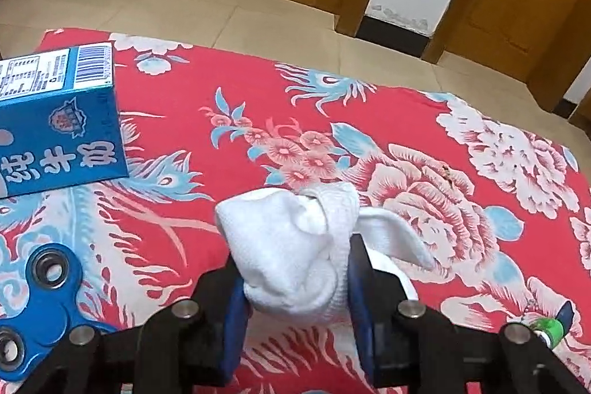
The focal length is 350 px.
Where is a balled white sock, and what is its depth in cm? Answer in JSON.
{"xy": [301, 249], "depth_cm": 9.4}
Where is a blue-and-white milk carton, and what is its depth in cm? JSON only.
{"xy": [34, 117], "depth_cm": 12.4}
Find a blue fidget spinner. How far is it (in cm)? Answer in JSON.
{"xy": [34, 312], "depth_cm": 10.6}
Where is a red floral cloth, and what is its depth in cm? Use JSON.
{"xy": [364, 117], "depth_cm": 26.9}
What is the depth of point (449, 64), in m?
1.74
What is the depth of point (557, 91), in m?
1.70
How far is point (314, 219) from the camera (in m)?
0.10
